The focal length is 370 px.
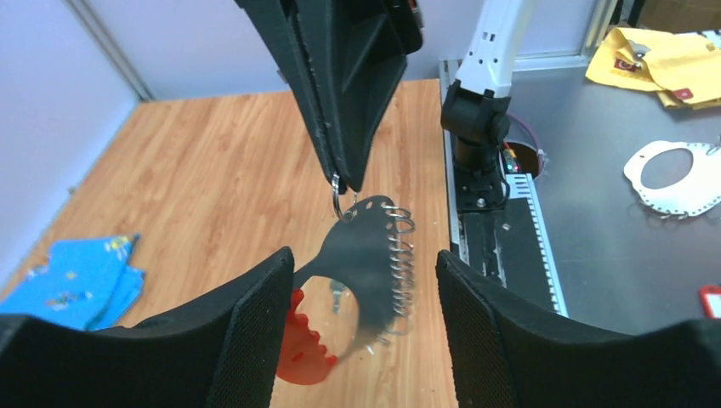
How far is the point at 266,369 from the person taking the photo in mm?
97

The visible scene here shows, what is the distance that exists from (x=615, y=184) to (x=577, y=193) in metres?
0.06

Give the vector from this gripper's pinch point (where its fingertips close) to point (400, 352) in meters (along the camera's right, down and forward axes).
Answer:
(0.040, 0.154, 0.289)

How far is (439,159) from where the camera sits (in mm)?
623

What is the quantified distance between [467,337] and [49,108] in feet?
2.94

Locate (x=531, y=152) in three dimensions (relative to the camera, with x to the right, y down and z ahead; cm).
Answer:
(27.0, -9.0, 59.9)

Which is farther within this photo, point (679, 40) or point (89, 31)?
point (89, 31)

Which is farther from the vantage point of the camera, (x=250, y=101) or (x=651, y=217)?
(x=250, y=101)

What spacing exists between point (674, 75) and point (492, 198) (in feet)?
1.36

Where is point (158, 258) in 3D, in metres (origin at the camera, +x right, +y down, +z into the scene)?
(-0.330, 0.081, 0.577)

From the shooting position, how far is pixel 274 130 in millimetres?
736

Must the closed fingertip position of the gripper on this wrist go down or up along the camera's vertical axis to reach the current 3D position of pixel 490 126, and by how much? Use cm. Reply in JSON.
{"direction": "up", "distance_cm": 12.8}

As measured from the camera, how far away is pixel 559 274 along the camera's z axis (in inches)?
18.42

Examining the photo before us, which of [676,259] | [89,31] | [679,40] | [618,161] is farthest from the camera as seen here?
[89,31]

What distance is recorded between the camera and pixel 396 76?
0.558 ft

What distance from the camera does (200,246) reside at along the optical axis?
580 mm

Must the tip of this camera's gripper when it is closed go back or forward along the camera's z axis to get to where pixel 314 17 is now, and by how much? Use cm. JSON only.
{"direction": "back", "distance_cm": 2.1}

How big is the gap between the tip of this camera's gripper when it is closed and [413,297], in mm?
348

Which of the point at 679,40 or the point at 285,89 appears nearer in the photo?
the point at 679,40

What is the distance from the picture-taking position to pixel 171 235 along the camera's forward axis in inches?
23.78

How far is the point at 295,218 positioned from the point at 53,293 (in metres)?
0.37

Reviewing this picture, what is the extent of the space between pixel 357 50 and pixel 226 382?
0.418 feet

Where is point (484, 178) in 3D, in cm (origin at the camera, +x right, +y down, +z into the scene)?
(18.1, -4.6, 56.5)

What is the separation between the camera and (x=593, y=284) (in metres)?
0.45

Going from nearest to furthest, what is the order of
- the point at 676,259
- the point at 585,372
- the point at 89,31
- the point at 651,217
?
the point at 585,372, the point at 676,259, the point at 651,217, the point at 89,31

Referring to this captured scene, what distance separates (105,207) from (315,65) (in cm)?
70.8

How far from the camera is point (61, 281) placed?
1.812ft
